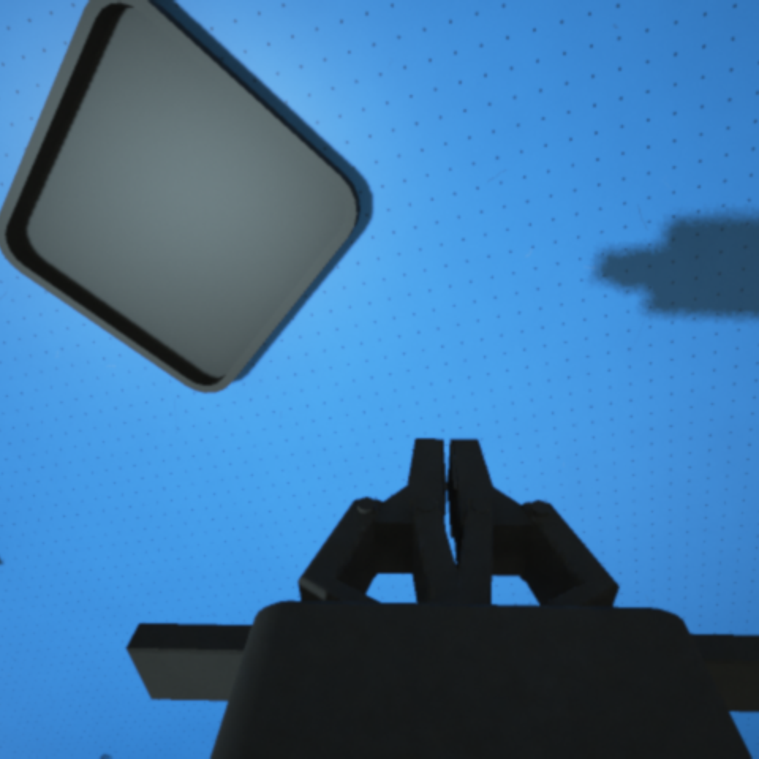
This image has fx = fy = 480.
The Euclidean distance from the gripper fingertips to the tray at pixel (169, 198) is 10.3 inches.
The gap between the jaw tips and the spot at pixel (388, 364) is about 8.0 inches.
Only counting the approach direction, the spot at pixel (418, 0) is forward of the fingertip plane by 7.7 inches.
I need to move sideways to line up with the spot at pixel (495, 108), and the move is 1.3 inches right.
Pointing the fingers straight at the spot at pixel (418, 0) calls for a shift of 0.4 inches left and 5.7 inches up.
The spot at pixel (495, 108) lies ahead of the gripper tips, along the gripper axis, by 7.5 inches.
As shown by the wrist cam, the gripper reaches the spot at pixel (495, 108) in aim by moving up.
